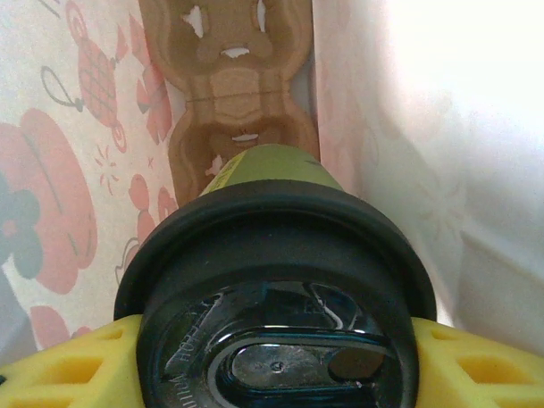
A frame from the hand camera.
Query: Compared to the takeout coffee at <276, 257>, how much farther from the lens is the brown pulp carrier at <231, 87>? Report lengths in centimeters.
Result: 17.6 centimeters
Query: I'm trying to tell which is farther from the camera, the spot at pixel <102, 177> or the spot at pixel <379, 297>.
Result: the spot at pixel <102, 177>
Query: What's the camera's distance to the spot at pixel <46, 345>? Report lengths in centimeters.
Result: 9.8 centimeters
